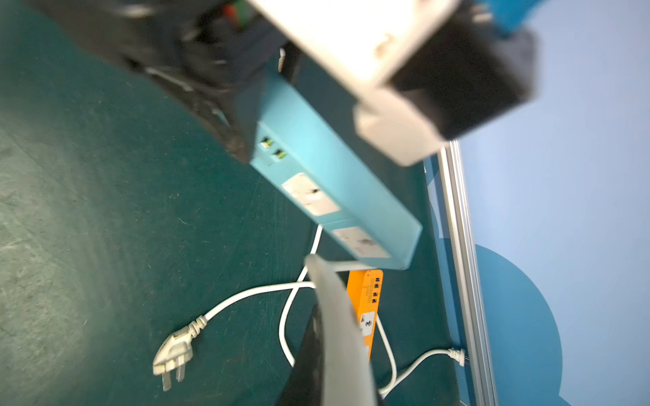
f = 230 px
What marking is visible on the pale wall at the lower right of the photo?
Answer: A darker blue rounded shape
From where this photo was taken, how far away is the point at column 255, row 232?
Answer: 309 mm
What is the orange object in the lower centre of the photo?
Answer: The orange object is a power strip.
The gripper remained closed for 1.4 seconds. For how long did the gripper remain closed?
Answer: 1.4 seconds
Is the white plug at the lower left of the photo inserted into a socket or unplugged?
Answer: The white plug is unplugged.
how much behind the point at column 176, row 258 is the orange power strip at column 367, row 306
Answer: 96 mm
In this picture, how far from the camera is the point at column 555, row 190?
Answer: 354 mm
